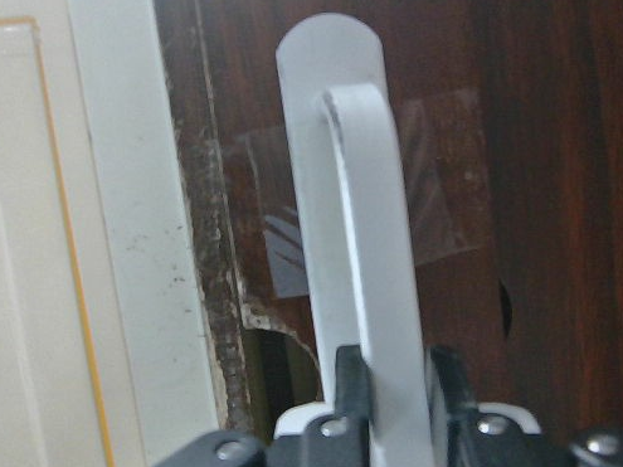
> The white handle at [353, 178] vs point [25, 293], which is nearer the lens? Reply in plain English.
Between the white handle at [353, 178] and point [25, 293], the one more in the foreground is the white handle at [353, 178].
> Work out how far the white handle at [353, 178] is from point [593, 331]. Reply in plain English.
As the crow flies, the white handle at [353, 178] to point [593, 331] is 13.7 centimetres.
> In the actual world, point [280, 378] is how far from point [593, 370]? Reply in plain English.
The direct distance between point [280, 378] and point [593, 370] works out to 12.1 centimetres.
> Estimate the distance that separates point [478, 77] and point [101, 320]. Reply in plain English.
Between point [478, 77] and point [101, 320], the distance is 16.5 centimetres.
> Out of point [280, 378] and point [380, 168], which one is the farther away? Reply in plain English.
Measured from the camera, the farther of point [280, 378] and point [380, 168] is point [280, 378].
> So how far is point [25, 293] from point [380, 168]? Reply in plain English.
The distance separating point [25, 293] and point [380, 168] is roughly 14.8 centimetres.
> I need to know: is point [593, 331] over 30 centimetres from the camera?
no
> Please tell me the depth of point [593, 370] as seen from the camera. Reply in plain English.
Point [593, 370] sits 22.2 centimetres from the camera.
